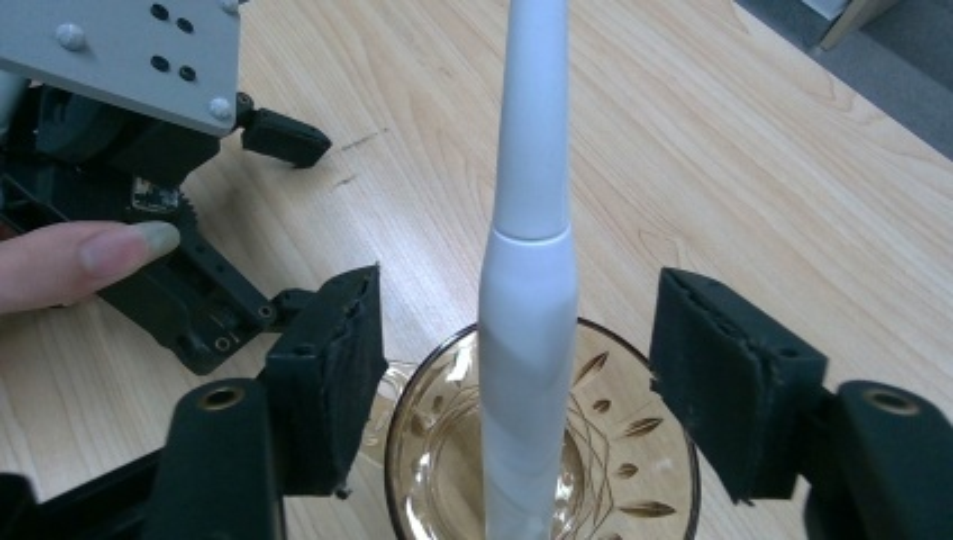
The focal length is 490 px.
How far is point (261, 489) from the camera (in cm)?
5.1
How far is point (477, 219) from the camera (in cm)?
26.4
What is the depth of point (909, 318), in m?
0.246
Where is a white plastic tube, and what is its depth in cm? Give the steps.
Location: (527, 277)
Edge pixels: (484, 270), (574, 270)
Size in pixels = 574 − 484 = 90 px
True size ≈ 1.6 cm
Distance from the camera = focal length × true size ÷ size in pixels = 490 × 1.6 ÷ 90 = 8.7 cm
